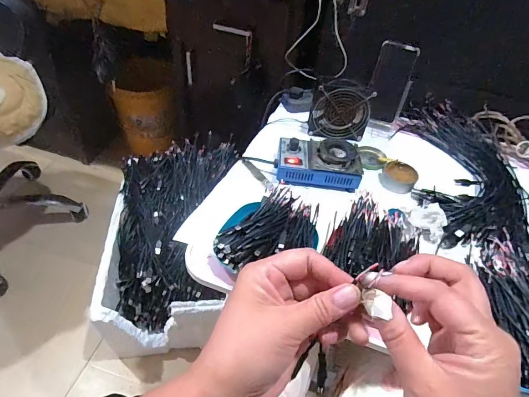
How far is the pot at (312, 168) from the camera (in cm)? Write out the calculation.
Endpoints: (276, 158), (362, 169)
Real span ≈ 16.1 cm
Span in the image = √((362 − 276)² + (169 − 158)²) = 87 px
Focal length ≈ 350 px
Distance = focal length × real span / span in the image = 350 × 16.1 / 87 = 64.8 cm
